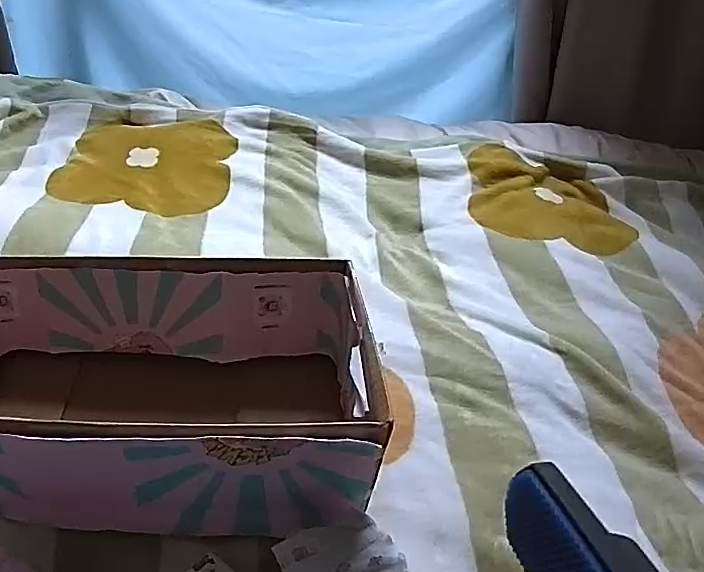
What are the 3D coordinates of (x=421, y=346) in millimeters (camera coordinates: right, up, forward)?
(63, -53, 547)

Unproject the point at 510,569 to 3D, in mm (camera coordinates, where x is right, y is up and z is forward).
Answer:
(109, -181, 363)

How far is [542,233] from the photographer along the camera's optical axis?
0.737m

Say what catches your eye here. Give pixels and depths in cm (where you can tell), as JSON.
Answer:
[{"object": "blanket", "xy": [495, 314], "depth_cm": 60.5}, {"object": "cardboard box", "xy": [145, 473]}]

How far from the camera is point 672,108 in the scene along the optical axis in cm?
98.7

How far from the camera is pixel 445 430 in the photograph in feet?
1.534

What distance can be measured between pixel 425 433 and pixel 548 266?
30.5 cm

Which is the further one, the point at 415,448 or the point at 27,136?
the point at 27,136

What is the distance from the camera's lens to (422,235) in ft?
2.354

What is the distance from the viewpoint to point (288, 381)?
1.631 ft

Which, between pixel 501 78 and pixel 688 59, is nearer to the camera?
pixel 688 59

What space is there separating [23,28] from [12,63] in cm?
10.2

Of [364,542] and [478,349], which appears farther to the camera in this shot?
[478,349]

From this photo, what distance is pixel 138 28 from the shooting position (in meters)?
1.160

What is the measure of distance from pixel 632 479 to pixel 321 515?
255 mm

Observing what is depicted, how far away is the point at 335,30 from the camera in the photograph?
1.147 meters

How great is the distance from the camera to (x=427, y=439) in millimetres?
461

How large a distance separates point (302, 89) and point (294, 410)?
89.7 cm
